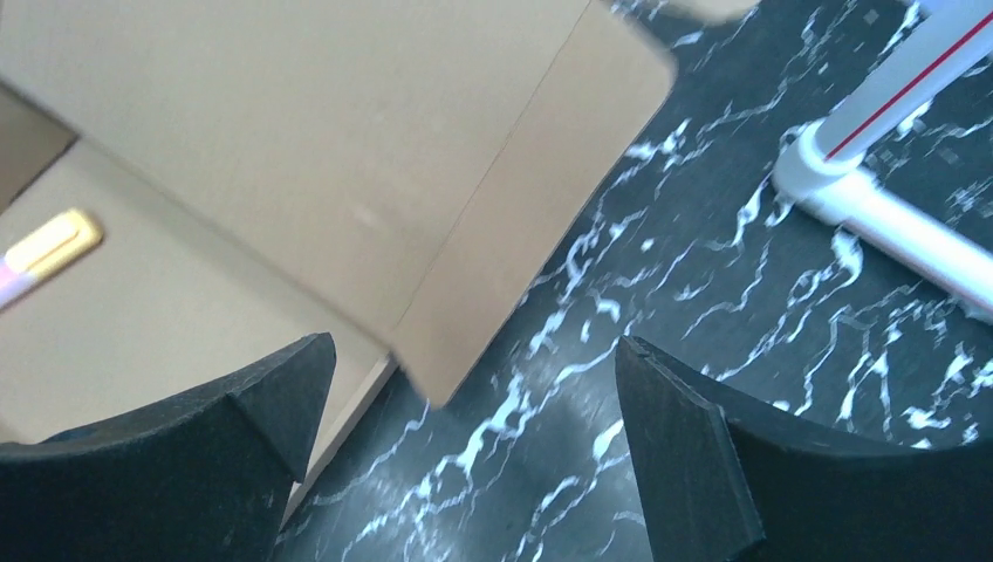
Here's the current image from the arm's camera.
Operator: Relative to my fingertips, how far to the side is the white pipe @ (950, 41)? Roughly is fine.
Robot: right by 0.18 m
Operator: What's the approach-axis offset to the white pipe @ (950, 41) from the fingertips? Roughly is fine.
Robot: 0.11 m
Operator: How far must I push the gripper forward so the fingertips line up with the orange-and-pink highlighter? Roughly is fine.
Robot: 0.16 m
Operator: What side-to-side motion aligns the claw with the orange-and-pink highlighter? Roughly is fine.
Robot: left by 0.27 m
